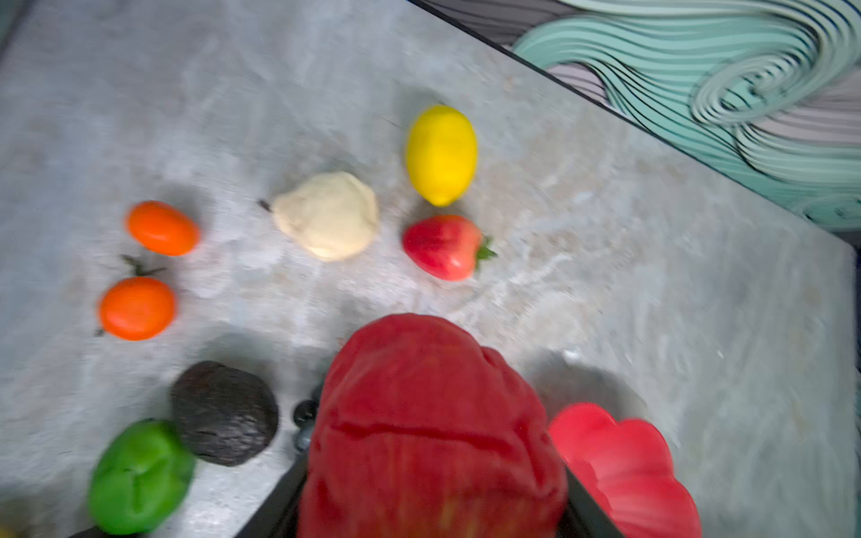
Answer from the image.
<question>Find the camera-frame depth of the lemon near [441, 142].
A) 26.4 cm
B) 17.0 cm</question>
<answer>A</answer>
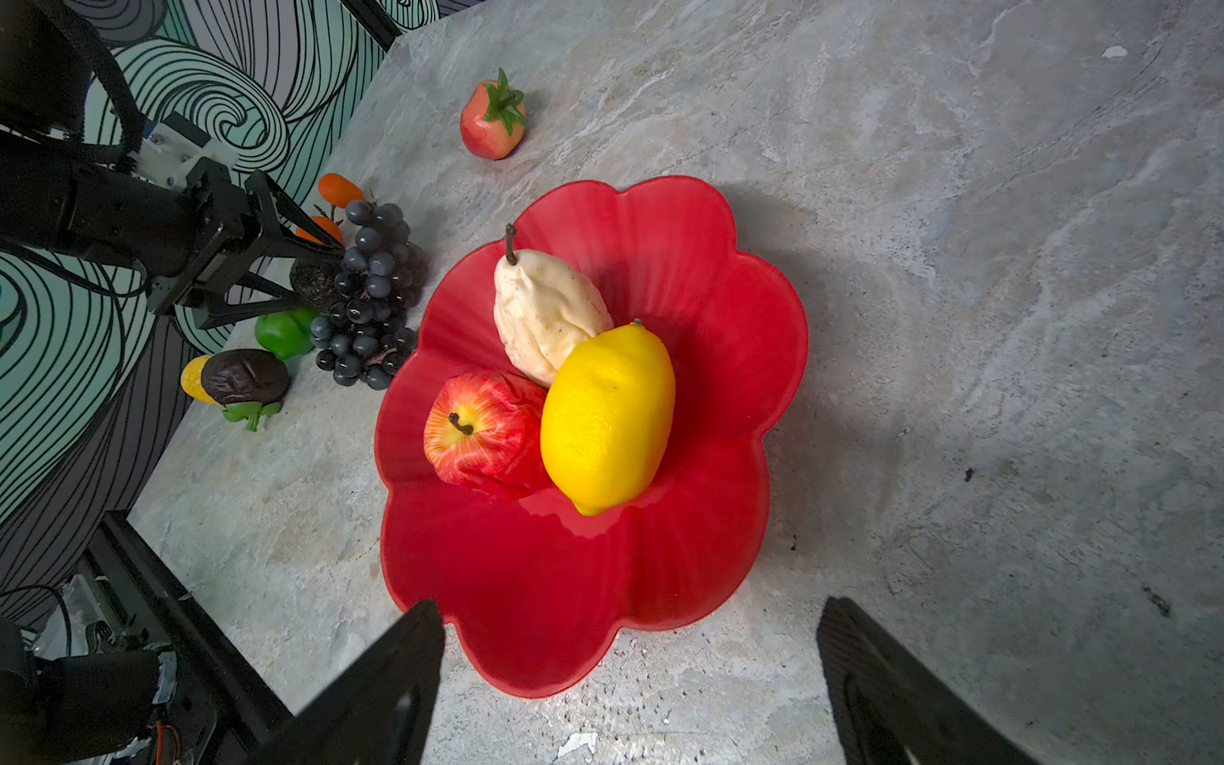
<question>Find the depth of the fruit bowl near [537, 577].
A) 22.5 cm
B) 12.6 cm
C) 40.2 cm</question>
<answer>A</answer>
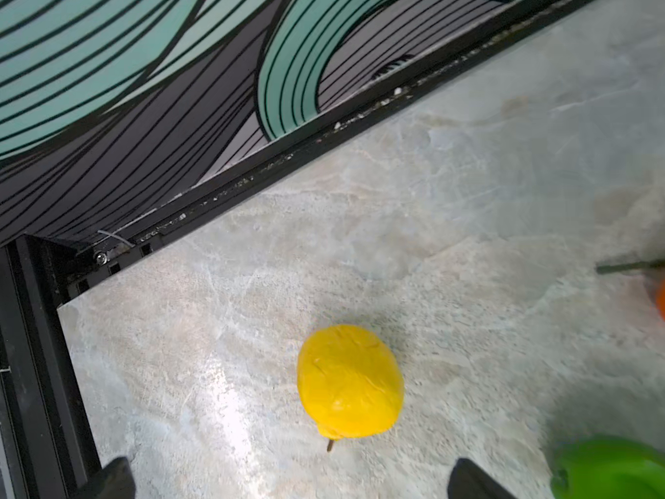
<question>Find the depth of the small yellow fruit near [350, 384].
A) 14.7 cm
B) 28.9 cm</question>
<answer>A</answer>
